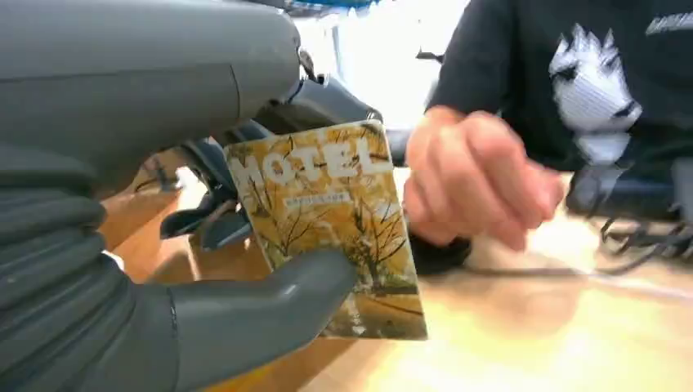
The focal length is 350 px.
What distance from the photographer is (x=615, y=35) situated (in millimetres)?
505

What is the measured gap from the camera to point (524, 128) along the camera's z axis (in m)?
0.590

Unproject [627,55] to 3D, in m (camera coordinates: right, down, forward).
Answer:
(0.404, -0.208, 0.506)

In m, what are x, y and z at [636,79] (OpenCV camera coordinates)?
(0.418, -0.174, 0.508)

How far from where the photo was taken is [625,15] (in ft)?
1.656

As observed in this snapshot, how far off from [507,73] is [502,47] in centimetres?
4.0

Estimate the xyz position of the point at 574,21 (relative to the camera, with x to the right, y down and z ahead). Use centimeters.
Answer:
(32.7, -25.9, 50.9)

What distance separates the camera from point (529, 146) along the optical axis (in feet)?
1.967

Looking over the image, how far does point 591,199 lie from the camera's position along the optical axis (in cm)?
26.7

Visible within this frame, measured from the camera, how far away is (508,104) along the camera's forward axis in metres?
0.584

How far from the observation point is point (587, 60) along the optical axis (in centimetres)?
51.2

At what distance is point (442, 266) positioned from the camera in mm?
228

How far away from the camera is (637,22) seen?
503 mm
